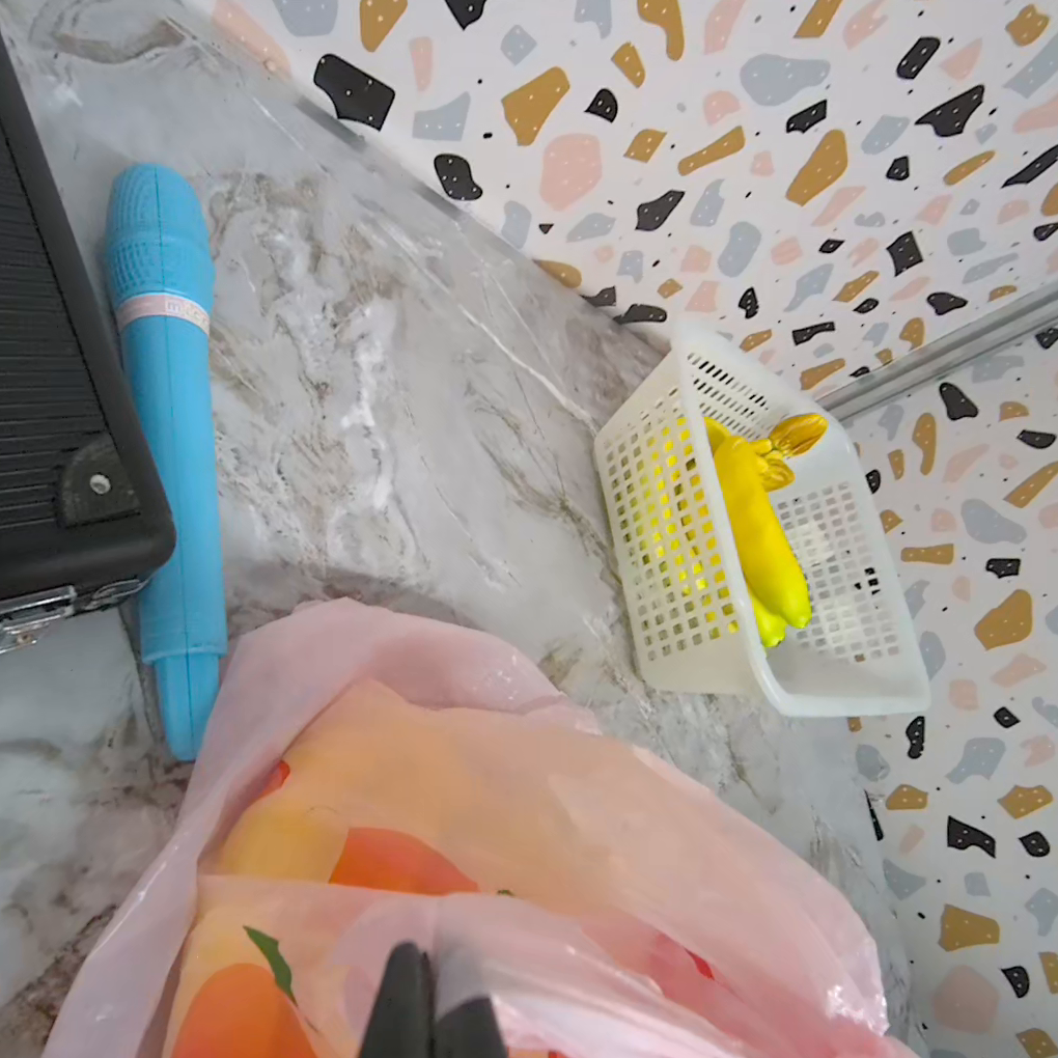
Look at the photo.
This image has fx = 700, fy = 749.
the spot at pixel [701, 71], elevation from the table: 158 mm
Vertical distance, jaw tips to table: 194 mm
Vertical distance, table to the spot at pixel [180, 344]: 36 mm
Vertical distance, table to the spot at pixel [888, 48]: 248 mm
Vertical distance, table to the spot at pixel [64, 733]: 0 mm
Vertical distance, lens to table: 275 mm
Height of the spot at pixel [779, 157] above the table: 164 mm
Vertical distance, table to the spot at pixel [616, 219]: 50 mm
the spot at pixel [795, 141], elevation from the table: 178 mm
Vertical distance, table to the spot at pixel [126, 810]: 0 mm
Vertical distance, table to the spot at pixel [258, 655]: 26 mm
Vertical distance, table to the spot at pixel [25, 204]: 60 mm
